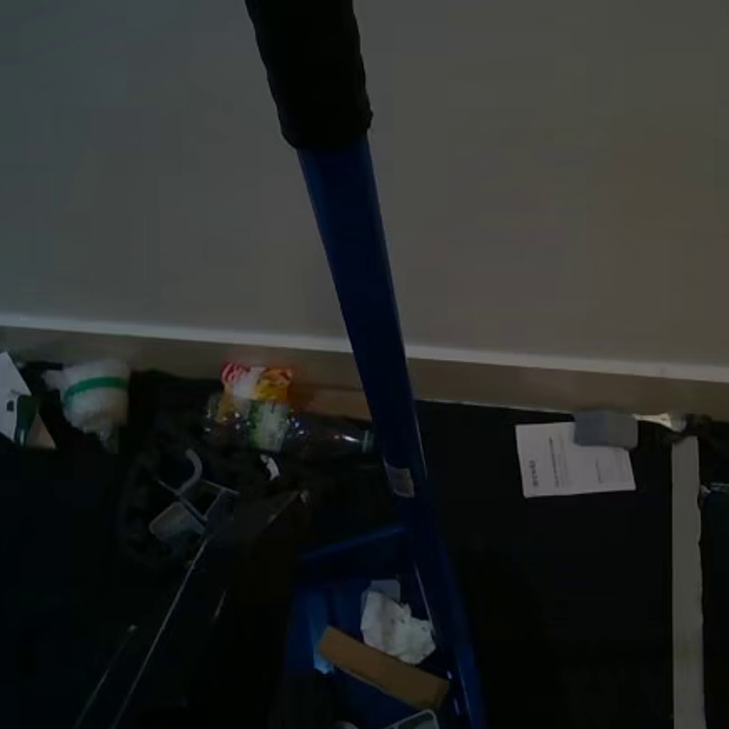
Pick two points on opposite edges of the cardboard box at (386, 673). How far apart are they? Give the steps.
Physical size ≈ 14.0 cm
Edges: (321, 643), (442, 699)
Size in pixels = sqrt((442 - 321)^2 + (699 - 643)^2) = 133 px
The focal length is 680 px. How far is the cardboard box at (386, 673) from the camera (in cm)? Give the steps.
Distance = focal length * physical size / size in pixels = 680 * 14.0 / 133 = 71.6 cm
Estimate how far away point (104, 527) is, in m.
0.813
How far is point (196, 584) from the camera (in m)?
0.080
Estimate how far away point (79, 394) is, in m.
0.846
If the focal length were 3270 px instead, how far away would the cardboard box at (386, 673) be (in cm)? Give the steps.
Distance = focal length * physical size / size in pixels = 3270 * 14.0 / 133 = 344.2 cm
